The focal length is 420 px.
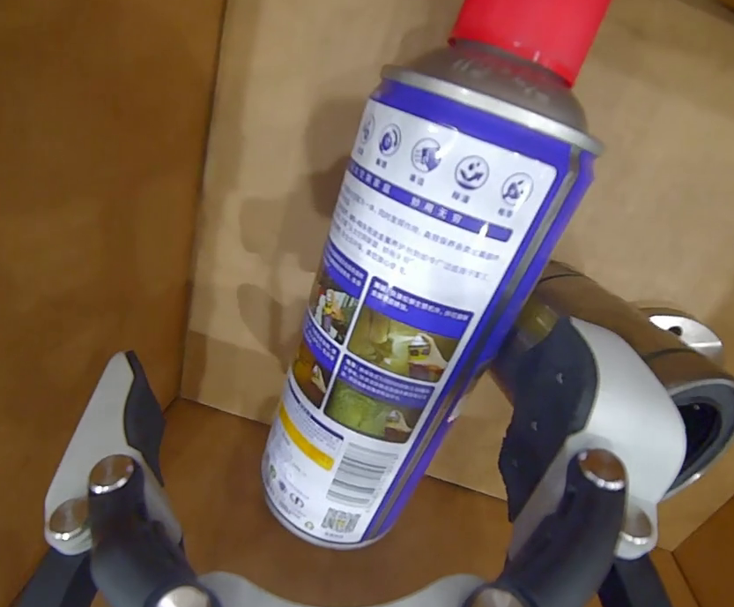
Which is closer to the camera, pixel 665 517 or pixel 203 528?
pixel 203 528

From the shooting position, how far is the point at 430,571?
160 mm

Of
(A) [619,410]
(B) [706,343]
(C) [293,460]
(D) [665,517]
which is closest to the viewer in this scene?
(A) [619,410]

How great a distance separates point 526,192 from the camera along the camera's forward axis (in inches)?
3.59

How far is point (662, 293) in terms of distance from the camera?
0.163 metres

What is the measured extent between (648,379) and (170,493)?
0.170 m

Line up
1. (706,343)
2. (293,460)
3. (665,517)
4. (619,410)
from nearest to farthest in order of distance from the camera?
(619,410), (293,460), (706,343), (665,517)

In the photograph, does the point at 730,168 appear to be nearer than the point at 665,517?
Yes

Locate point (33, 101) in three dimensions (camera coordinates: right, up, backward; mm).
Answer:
(-70, 42, -85)

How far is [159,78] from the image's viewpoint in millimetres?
124

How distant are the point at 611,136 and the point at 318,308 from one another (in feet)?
0.378

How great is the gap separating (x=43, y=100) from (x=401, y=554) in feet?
0.605

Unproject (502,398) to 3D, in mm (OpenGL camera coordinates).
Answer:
(62, -44, -192)

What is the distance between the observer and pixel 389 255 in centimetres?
10.1

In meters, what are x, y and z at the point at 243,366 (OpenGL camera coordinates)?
(-0.060, -0.031, -0.199)

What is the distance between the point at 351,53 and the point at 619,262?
123 mm

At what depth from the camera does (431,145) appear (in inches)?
3.58

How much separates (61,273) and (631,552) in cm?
14.2

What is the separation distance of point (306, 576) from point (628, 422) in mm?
128

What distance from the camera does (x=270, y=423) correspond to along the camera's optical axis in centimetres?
21.0

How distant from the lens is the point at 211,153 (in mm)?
160

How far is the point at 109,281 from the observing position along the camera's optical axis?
12.7 cm

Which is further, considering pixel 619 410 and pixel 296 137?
pixel 296 137
